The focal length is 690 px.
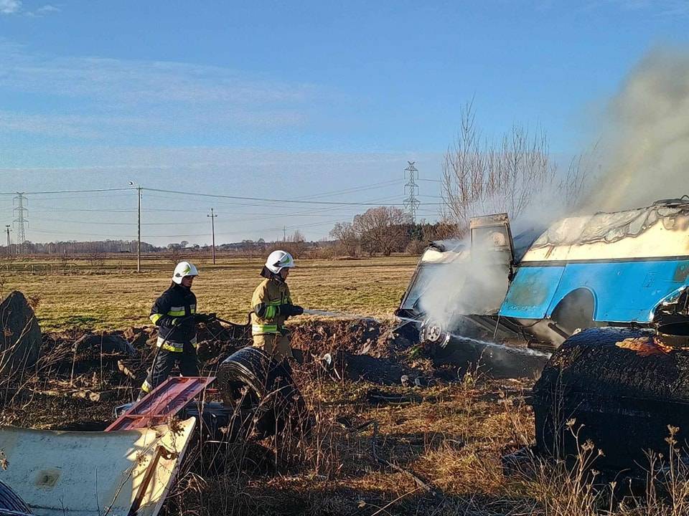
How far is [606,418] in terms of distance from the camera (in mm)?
4258

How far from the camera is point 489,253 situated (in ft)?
32.1

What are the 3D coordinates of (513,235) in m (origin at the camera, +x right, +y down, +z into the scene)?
(2.41, -0.32, 9.84)

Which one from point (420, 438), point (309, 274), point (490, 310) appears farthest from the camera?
point (309, 274)

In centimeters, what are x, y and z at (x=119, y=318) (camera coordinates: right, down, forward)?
(-587, 158, 1798)

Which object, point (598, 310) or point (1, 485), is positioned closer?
point (1, 485)

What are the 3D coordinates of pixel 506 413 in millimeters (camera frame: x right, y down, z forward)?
(1552, 1497, 6613)

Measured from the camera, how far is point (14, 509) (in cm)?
318

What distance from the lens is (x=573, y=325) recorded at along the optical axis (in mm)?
8477

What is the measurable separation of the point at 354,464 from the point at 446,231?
768 inches

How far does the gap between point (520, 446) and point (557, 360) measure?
1041 mm

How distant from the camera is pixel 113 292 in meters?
28.2

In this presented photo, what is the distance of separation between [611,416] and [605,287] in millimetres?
3963

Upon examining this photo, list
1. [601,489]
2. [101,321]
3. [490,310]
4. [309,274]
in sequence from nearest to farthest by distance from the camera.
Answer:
[601,489], [490,310], [101,321], [309,274]

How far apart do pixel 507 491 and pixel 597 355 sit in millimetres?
1050

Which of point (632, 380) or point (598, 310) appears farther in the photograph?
point (598, 310)

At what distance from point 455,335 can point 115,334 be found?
5.63 meters

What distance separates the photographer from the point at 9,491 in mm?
3301

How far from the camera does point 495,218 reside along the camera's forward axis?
379 inches

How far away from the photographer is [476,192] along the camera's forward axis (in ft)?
78.5

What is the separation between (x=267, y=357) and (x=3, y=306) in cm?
466

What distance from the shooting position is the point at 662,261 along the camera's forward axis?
7418mm

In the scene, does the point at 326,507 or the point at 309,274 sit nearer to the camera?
the point at 326,507
